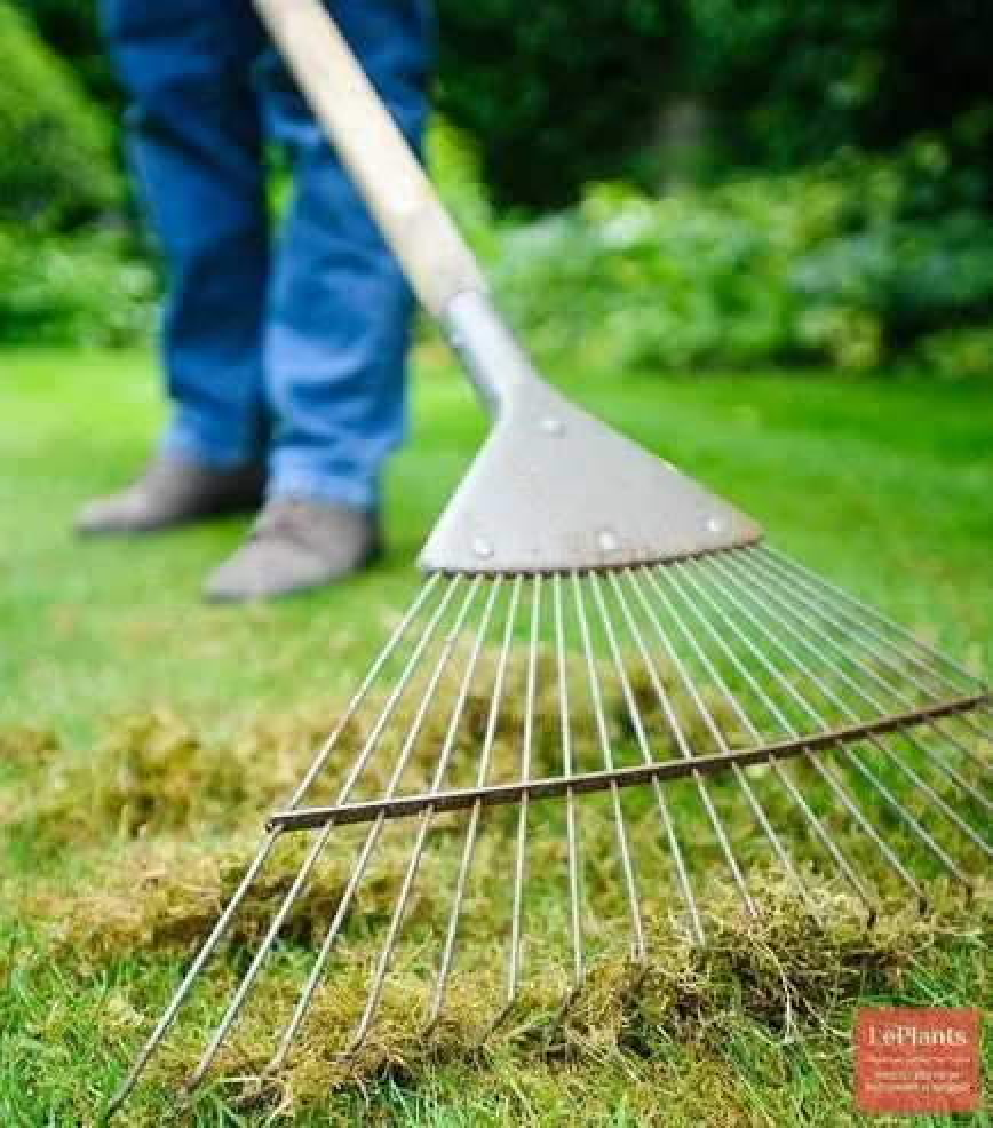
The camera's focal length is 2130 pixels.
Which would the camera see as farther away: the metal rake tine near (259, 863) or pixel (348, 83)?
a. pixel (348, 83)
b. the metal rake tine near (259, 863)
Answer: a. pixel (348, 83)
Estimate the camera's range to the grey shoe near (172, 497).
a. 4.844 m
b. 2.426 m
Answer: b. 2.426 m
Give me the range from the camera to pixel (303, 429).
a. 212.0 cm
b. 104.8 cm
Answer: a. 212.0 cm
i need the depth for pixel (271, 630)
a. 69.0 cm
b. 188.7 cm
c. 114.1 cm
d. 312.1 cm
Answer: b. 188.7 cm
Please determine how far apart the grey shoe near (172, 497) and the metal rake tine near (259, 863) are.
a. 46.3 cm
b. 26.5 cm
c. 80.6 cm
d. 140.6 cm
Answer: d. 140.6 cm
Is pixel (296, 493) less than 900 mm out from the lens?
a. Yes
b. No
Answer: b. No
